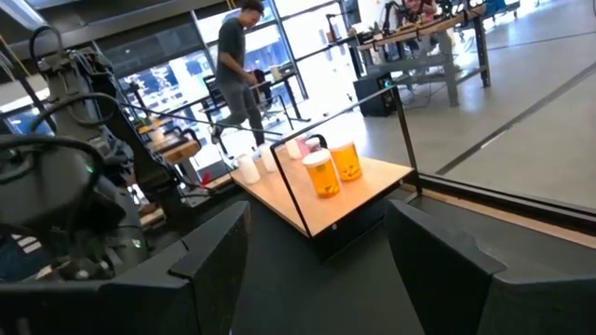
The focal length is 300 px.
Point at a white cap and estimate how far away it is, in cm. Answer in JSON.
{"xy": [319, 157], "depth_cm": 48.0}
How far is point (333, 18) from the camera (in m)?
3.891
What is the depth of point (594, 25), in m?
3.435
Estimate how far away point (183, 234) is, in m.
0.660
